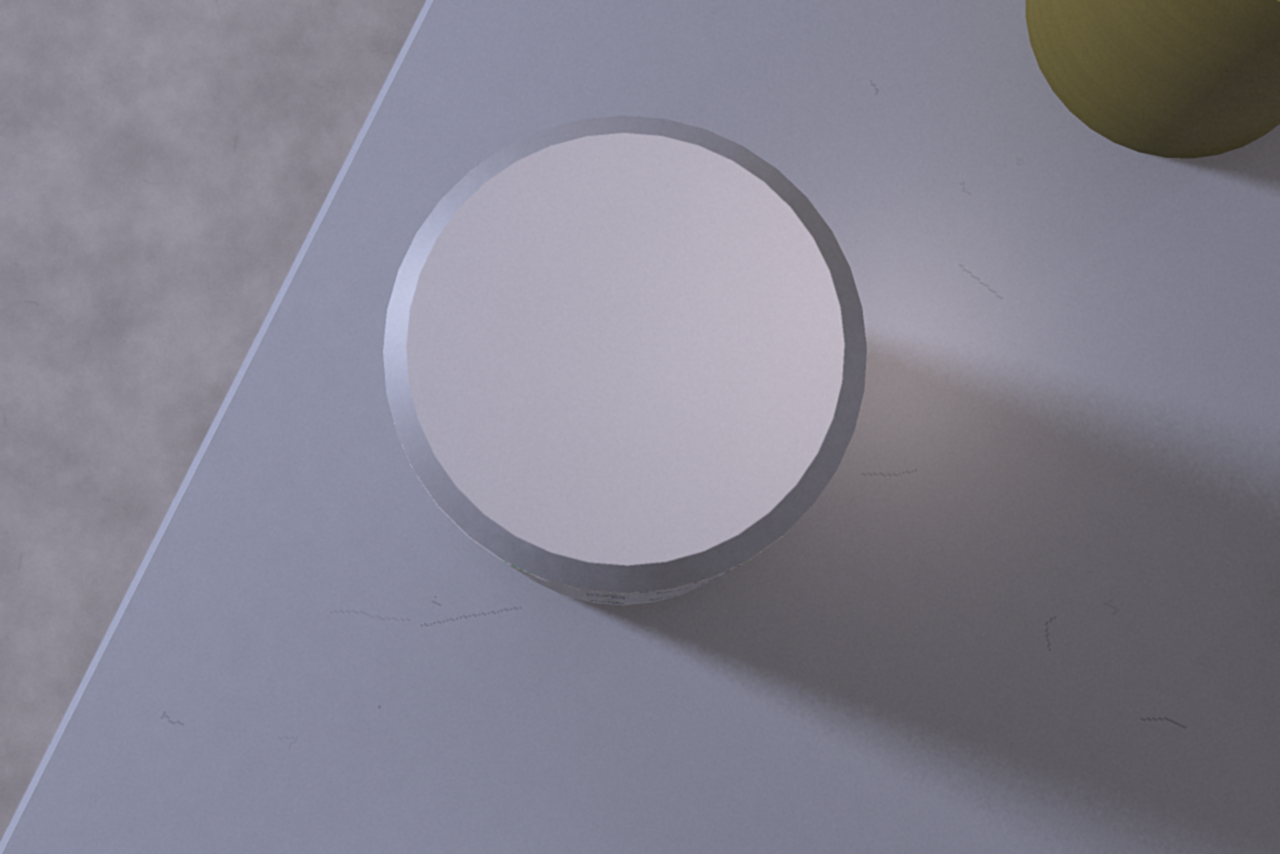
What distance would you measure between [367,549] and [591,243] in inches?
5.01

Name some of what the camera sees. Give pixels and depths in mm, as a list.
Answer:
- can (625, 357): 250 mm

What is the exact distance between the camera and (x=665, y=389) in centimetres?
25.0

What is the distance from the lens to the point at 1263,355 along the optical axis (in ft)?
1.194

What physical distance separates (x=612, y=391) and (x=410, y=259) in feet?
0.122

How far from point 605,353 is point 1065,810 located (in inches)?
6.55

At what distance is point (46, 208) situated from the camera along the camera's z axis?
1.259 metres

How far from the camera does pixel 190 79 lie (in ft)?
4.176

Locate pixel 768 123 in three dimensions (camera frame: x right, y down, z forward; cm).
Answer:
(2.8, -6.7, 36.9)

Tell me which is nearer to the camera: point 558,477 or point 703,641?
point 558,477

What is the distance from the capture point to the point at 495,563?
1.168ft

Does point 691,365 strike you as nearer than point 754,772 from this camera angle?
Yes

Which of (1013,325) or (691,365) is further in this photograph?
(1013,325)

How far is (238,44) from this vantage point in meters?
1.277

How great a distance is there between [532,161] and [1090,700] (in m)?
0.180

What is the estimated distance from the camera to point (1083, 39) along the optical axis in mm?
343

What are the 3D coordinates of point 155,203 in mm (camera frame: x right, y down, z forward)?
(-367, -169, 1261)

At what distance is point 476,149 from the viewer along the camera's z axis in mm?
367
